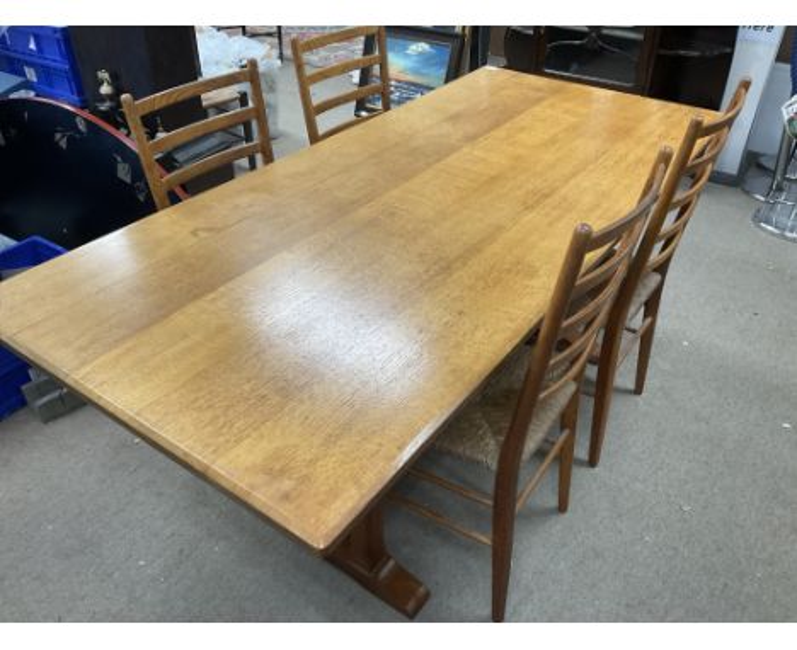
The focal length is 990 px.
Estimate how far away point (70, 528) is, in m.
2.544
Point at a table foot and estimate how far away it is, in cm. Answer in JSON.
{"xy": [378, 567], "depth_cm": 236.0}
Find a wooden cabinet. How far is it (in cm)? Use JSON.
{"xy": [630, 58], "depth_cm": 416.7}
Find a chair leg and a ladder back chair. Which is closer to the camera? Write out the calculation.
Chair leg: pixel (603, 390), depth: about 261.4 cm
Ladder back chair: pixel (537, 388), depth: about 199.0 cm
Comparison: 199.0 < 261.4
Closer to the camera: ladder back chair
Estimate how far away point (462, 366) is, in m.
1.902
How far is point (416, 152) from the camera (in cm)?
264.8
